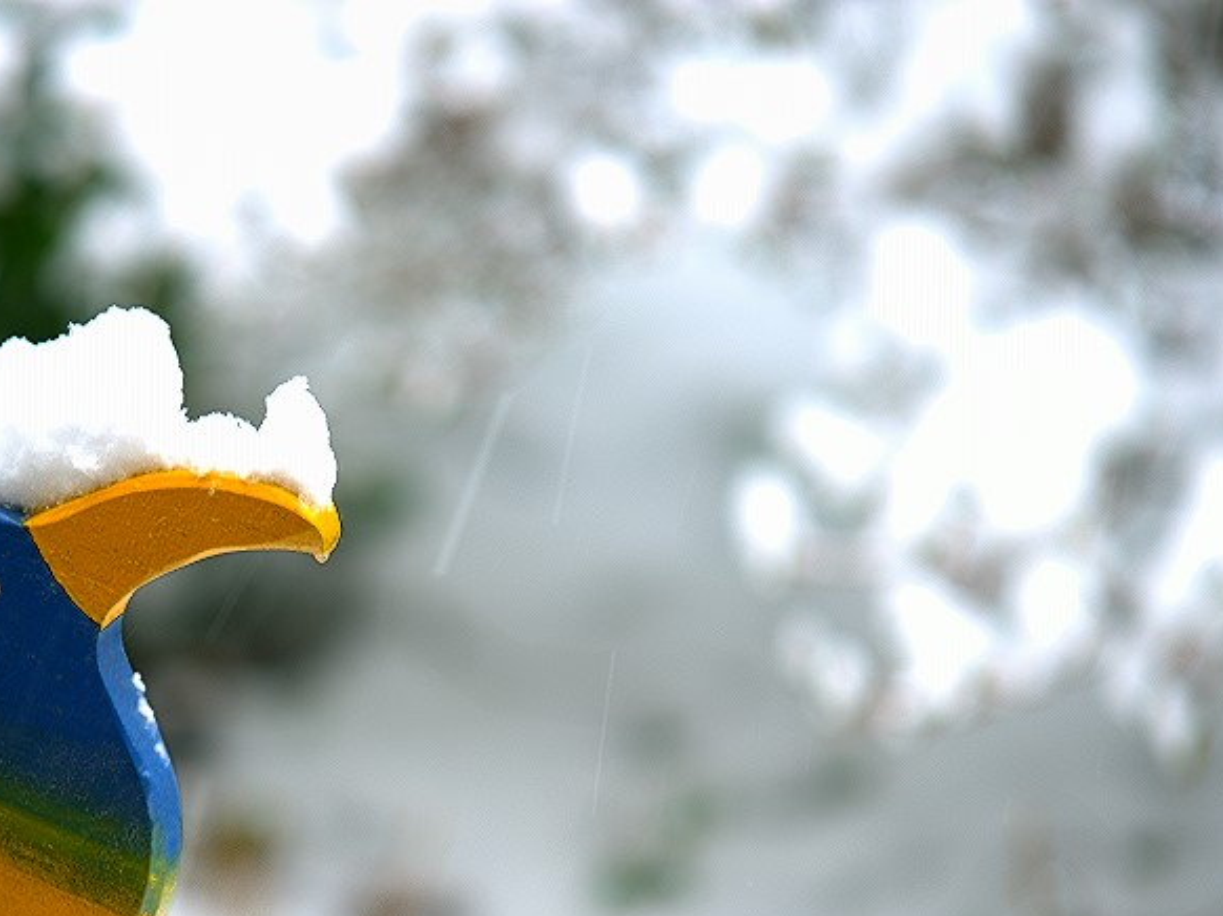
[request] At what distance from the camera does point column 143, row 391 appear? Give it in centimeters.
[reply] 82.1 cm
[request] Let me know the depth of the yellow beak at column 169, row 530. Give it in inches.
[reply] 32.2 in
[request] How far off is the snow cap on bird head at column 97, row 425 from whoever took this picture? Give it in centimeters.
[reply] 82.1 cm
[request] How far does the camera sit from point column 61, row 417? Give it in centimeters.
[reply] 82.2 cm
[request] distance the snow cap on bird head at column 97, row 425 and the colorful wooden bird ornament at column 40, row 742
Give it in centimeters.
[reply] 10.0 cm
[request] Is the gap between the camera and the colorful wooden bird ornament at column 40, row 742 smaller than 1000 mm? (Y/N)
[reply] Y
